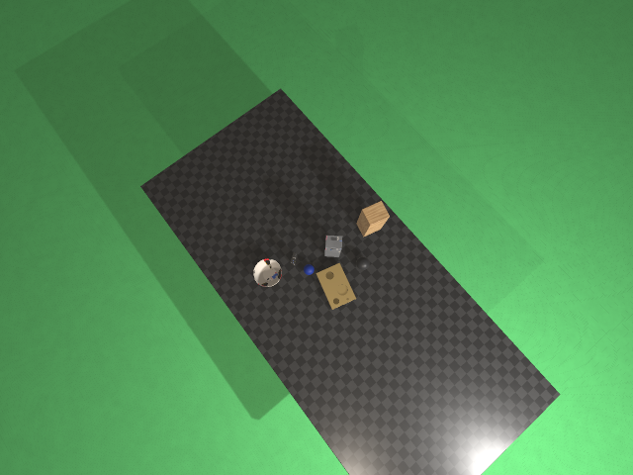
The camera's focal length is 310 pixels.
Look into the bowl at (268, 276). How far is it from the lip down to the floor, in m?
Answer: About 0.050 m
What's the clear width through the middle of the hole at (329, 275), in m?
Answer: About 0.029 m
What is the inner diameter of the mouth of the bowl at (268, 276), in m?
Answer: About 0.100 m
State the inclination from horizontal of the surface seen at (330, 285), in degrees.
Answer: About 0 deg
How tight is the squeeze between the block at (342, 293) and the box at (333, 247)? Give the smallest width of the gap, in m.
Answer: About 0.026 m
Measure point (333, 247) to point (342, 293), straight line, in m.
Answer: About 0.203 m
